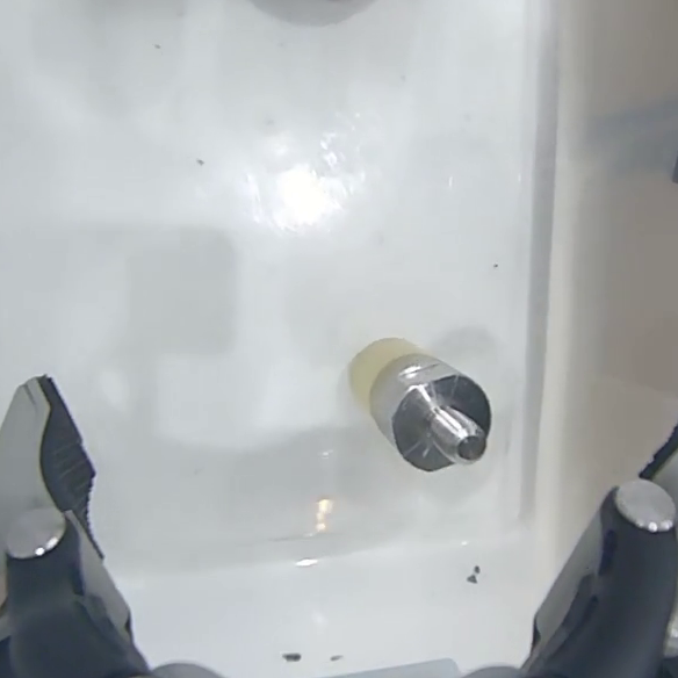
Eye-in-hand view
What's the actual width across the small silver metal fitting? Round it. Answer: About 1 inch
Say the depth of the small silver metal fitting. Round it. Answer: About 5 inches
